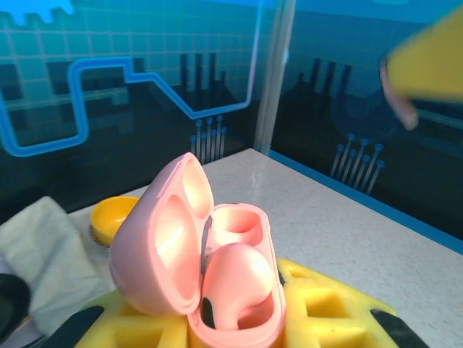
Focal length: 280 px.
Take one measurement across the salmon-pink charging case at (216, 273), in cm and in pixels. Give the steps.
Physical span ~ 4.0 cm
Edges: (134, 207), (283, 327)
Span in the image = sqrt((283 - 134)**2 + (327 - 207)**2) = 191 px
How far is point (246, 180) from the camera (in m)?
0.754
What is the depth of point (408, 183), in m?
0.675
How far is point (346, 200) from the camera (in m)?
0.711
